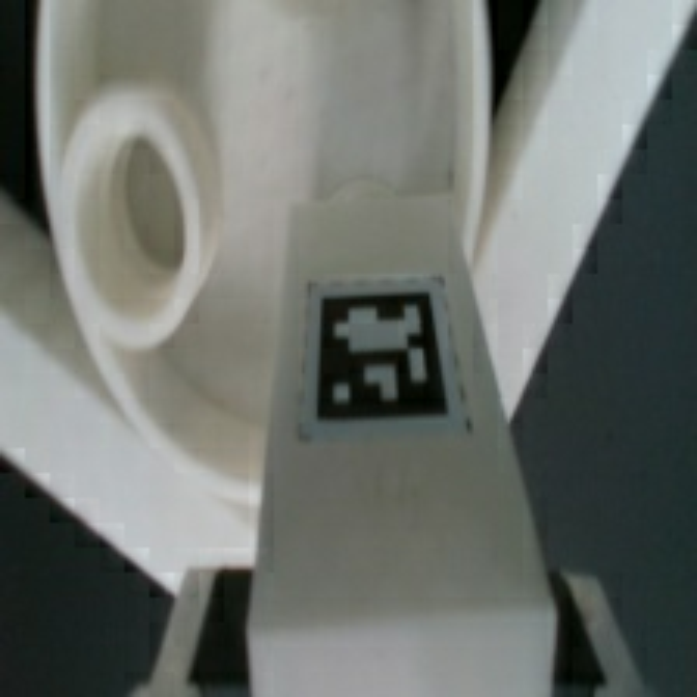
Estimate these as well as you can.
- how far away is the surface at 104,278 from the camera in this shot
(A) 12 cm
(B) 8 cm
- (A) 12 cm
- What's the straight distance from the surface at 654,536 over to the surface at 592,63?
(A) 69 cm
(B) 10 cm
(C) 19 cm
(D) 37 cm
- (B) 10 cm
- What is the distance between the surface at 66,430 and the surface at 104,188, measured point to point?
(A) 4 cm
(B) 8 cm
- (A) 4 cm
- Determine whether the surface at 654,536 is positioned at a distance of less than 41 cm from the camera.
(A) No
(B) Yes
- (B) Yes
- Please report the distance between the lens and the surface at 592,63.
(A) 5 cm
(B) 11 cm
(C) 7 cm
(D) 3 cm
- (B) 11 cm
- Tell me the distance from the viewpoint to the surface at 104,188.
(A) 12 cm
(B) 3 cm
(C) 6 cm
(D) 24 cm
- (A) 12 cm
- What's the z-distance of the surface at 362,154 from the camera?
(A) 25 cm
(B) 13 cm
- (B) 13 cm
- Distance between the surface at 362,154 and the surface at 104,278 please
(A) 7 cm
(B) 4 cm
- (A) 7 cm
